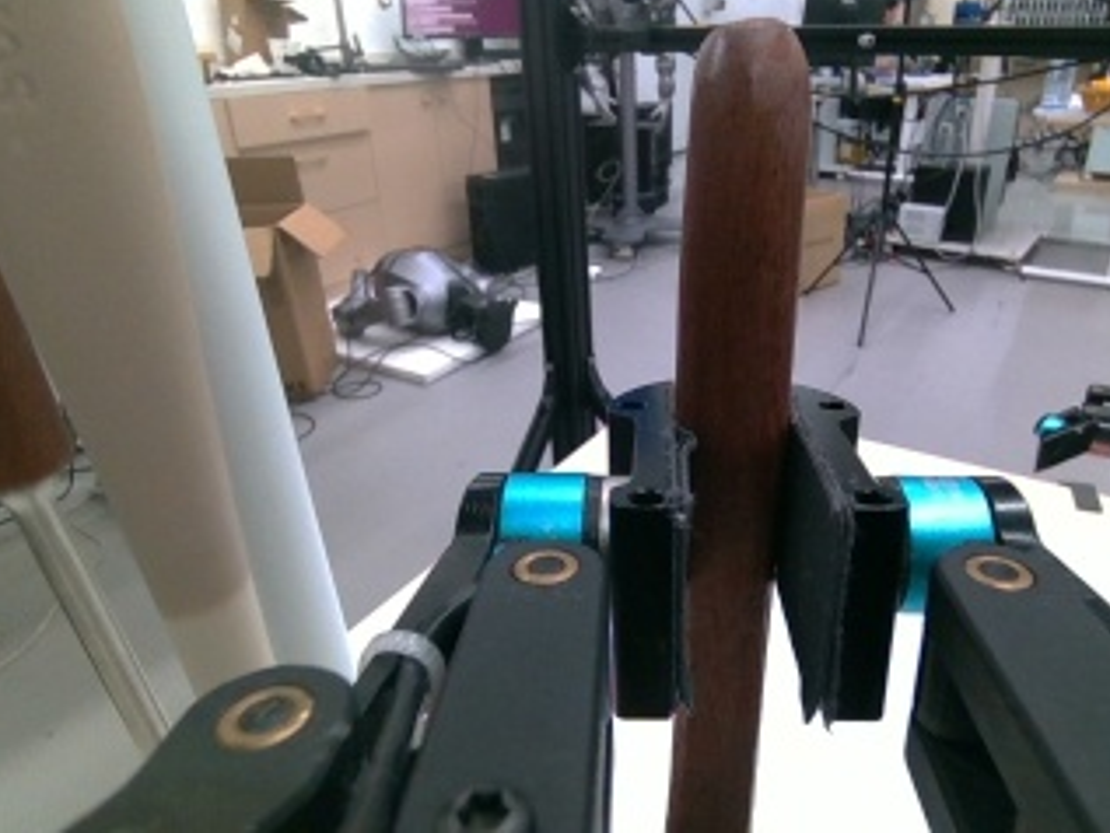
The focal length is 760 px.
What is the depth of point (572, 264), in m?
1.514
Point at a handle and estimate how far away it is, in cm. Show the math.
Location: (758, 309)
Edge pixels: (681, 422), (785, 429)
Apparent size = √((785 - 681)² + (429 - 422)²) = 104 px
Real size ≈ 1.3 cm
Depth = focal length · real size / apparent size = 760 · 1.3 / 104 = 9.5 cm
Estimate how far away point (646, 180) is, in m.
4.265
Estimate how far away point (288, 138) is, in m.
2.618
